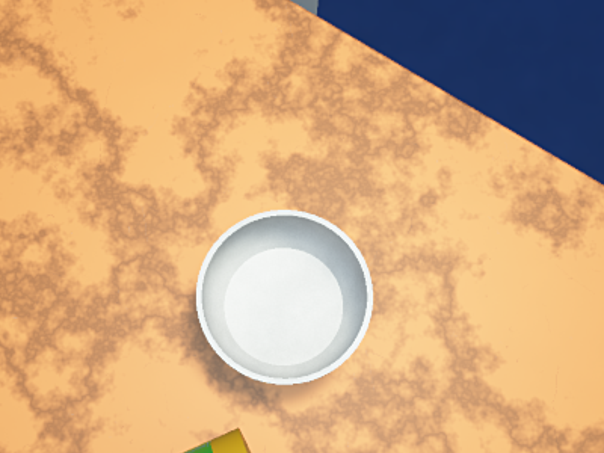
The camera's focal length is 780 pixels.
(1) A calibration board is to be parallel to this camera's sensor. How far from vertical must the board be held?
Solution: 75°
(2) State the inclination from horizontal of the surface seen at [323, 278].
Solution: 1°
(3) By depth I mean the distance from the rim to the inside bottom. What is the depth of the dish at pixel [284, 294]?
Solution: 35 millimeters
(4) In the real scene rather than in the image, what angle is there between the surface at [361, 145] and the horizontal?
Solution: 0°
